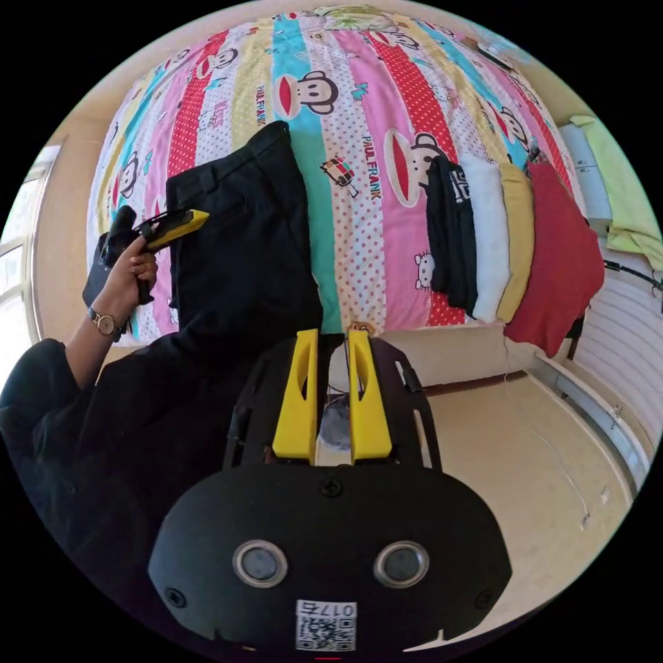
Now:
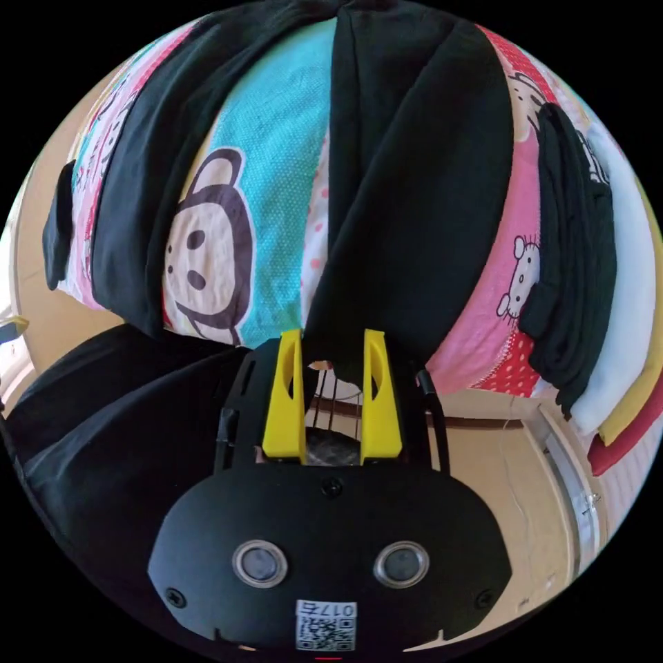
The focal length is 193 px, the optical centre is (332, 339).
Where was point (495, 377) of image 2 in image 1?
[434, 317]
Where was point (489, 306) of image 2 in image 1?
[411, 287]
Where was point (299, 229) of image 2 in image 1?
[333, 279]
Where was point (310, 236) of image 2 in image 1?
[338, 281]
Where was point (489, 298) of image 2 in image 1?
[410, 283]
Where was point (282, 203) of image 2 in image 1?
[325, 270]
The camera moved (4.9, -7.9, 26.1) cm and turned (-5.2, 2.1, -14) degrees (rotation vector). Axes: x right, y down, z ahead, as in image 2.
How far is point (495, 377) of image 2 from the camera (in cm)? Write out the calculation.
Match in image 1: (434, 317)
Lens distortion: too large to triangulate
Estimated depth ≈ 18.2 cm
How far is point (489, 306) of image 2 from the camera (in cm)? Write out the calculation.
Match in image 1: (411, 287)
Lens distortion: too large to triangulate
Estimated depth ≈ 13.8 cm
